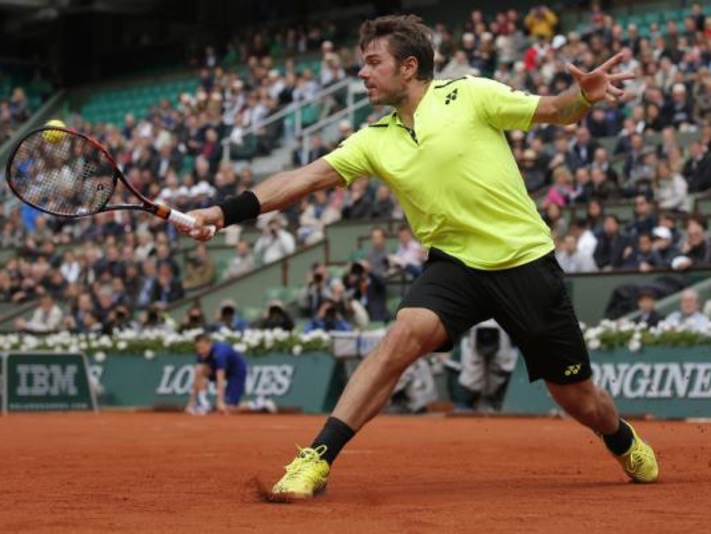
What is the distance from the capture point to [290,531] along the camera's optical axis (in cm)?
603

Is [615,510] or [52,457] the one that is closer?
[615,510]

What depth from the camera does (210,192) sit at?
29040mm

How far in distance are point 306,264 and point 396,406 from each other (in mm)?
5493

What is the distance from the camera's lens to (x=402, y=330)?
7.62m

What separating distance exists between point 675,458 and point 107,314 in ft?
56.5

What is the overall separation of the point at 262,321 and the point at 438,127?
1529 cm

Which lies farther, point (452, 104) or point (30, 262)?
point (30, 262)

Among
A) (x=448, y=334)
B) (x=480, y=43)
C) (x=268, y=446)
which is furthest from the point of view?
(x=480, y=43)

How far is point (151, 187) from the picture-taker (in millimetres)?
31293

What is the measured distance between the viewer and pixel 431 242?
797cm

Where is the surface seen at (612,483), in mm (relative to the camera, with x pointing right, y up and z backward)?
(1376, -1159, -8388)

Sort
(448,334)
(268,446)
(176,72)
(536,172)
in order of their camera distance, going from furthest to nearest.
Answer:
(176,72) > (536,172) > (268,446) > (448,334)

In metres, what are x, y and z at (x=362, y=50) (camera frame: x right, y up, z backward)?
(0.03, 1.10, -7.93)

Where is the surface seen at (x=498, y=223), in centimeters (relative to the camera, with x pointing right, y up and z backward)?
(71, 22, -778)

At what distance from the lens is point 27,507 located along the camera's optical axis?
708 centimetres

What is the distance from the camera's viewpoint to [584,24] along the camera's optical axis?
2802cm

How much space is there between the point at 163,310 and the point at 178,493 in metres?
17.9

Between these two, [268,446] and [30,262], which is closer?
[268,446]

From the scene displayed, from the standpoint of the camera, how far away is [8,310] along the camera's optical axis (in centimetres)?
3057

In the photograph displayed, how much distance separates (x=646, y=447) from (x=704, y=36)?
1725 centimetres

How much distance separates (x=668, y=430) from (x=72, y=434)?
5.62 m

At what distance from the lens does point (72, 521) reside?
21.3 feet
